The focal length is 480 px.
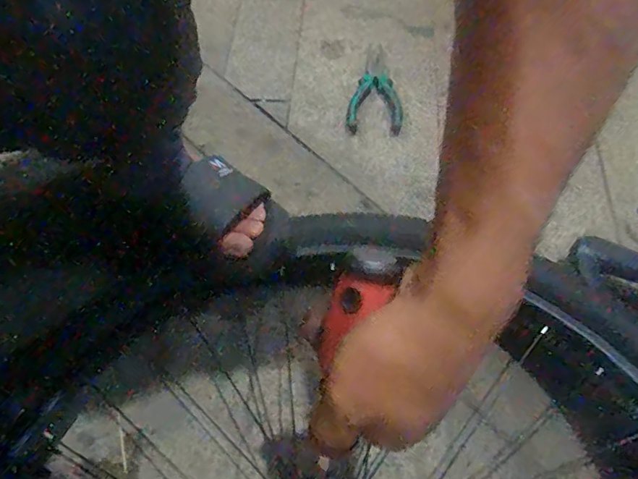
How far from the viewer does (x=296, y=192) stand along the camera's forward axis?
58.3 centimetres

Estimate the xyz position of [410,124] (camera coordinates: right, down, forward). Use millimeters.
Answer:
(119, -150, 622)

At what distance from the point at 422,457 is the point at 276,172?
0.359m

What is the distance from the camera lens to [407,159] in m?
0.598

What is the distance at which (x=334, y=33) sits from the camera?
696 mm

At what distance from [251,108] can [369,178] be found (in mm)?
194

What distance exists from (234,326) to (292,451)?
136mm

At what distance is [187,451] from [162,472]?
2.8 cm

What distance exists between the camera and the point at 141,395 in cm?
47.7

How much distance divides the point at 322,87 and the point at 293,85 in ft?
0.134

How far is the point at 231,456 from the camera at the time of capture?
1.491ft

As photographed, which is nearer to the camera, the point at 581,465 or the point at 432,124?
the point at 581,465

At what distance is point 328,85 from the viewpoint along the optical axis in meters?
0.656

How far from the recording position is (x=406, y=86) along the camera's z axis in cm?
64.9

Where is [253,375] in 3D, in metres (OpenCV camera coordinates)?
(-0.067, 0.139, 0.484)

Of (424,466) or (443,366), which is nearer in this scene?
(443,366)

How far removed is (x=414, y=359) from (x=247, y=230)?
13.14 inches

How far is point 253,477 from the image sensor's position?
44.5cm

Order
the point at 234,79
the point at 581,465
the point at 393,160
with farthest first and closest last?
the point at 234,79 > the point at 393,160 > the point at 581,465

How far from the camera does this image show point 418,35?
708 millimetres

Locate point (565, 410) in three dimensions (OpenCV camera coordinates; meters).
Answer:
(0.236, 0.164, 0.456)

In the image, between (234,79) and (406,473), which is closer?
(406,473)

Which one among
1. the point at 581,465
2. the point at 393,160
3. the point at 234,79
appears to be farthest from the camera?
the point at 234,79
